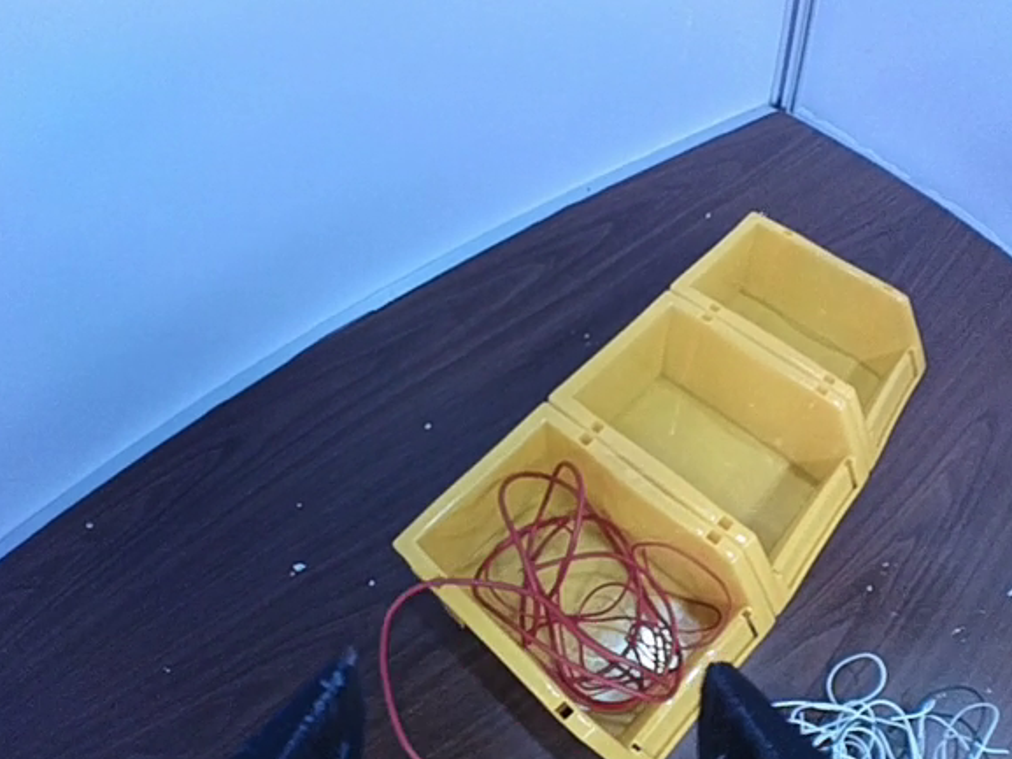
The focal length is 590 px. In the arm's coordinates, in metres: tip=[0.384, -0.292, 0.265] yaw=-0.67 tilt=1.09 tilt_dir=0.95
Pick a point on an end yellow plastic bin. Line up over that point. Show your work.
End yellow plastic bin: at (804, 302)
Going straight down, the gripper lands at: (565, 756)
Error right in the image: about 0.205 m
Error up in the image: about 0.317 m
Image right, in the arm's axes = (cos(yaw), sin(yaw)) = (cos(-0.67), sin(-0.67)) = (0.784, -0.621)
Image up, in the arm's axes = (-sin(yaw), cos(yaw)) = (0.621, 0.784)
Move = error right * image right + error up * image up = 0.205 * (0.784, -0.621) + 0.317 * (0.621, 0.784) = (0.358, 0.121) m
Goal = tip + move = (0.384, -0.292) + (0.358, 0.121) = (0.742, -0.171) m
Length of the move = sqrt(0.358^2 + 0.121^2) = 0.378 m
Already lined up (within 0.02 m)? 0.378 >= 0.02, so no
